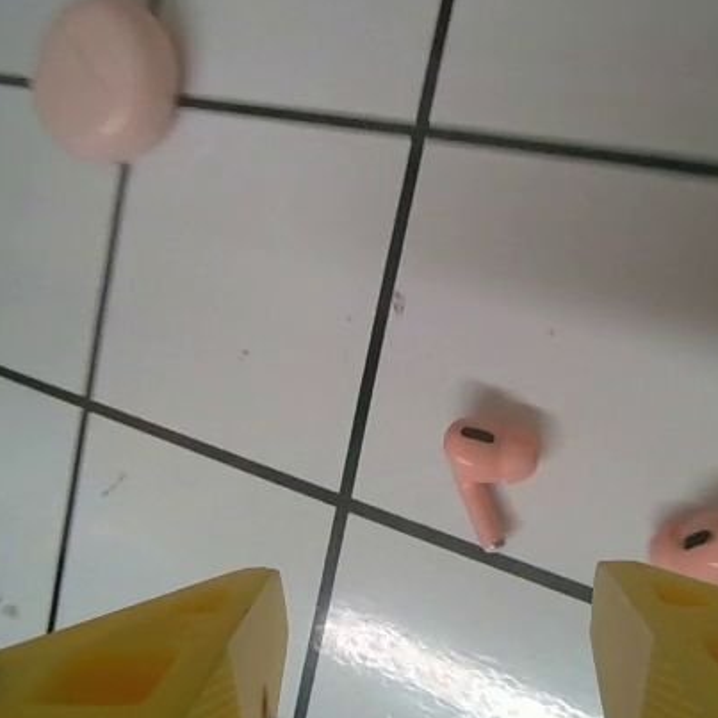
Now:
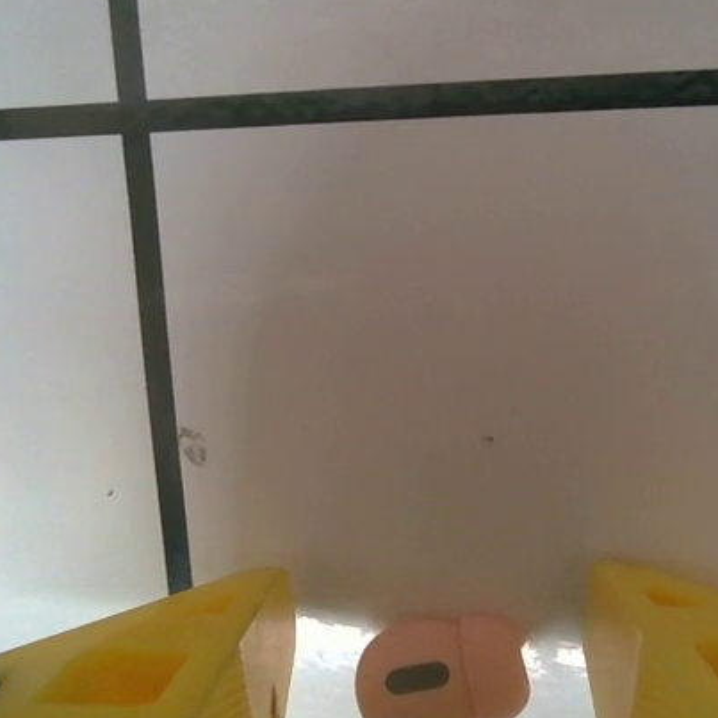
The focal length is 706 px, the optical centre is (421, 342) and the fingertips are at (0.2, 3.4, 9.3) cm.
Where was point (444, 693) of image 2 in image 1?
[488, 447]
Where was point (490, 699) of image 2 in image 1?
[511, 461]
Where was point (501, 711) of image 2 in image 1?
[516, 473]
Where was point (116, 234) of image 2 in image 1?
[394, 184]
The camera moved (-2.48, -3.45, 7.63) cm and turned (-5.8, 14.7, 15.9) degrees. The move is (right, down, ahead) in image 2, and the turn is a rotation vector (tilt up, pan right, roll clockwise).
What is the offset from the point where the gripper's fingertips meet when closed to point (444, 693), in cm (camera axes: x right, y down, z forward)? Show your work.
Same point in image 1: (488, 447)
Lens distortion: small
Without the rotation = (488, 447) rotated by (5.8, -14.7, -15.9) degrees = (324, 378)
Disparity in y = 378 - 693 = -315 px
Pixels from centre = 378 - 342 = 36 px
Depth = (focal length * move down - pixels from centre * move ahead) / disparity = (706 * (-3.45) - 36 * 7.63) / (-315) = (-2435.7 - 274.68) / (-315) = -2710.38 / (-315) = 8.6 cm
Right of the camera = (x - centre x) * depth / focal length = (444 - 421) * 8.6 / 706 = 0.3 cm
Down from the camera = (y - centre y) * depth / focal length = (693 - 342) * 8.6 / 706 = 4.3 cm
From the fingertips = (right, down, depth) - fingertips = (0.3, 4.3, 8.6) - (0.2, 3.4, 9.3) = (0.1, 0.9, -0.7) cm
Between the fingers? yes
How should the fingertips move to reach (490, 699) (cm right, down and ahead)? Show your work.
Same point in image 1: (511, 461)
Lens distortion: small
Without the rotation = (511, 461) rotated by (5.8, -14.7, -15.9) degrees = (350, 385)
Disparity in y = 385 - 699 = -314 px
Pixels from centre = 385 - 342 = 43 px
Depth = (focal length * move down - pixels from centre * move ahead) / disparity = (706 * (-3.45) - 43 * 7.63) / (-314) = (-2435.7 - 328.09) / (-314) = -2763.79 / (-314) = 8.8 cm
Right of the camera = (x - centre x) * depth / focal length = (490 - 421) * 8.8 / 706 = 0.9 cm
Down from the camera = (y - centre y) * depth / focal length = (699 - 342) * 8.8 / 706 = 4.4 cm
From the fingertips = (right, down, depth) - fingertips = (0.9, 4.4, 8.8) - (0.2, 3.4, 9.3) = (0.7, 1.0, -0.5) cm
Between the fingers? yes
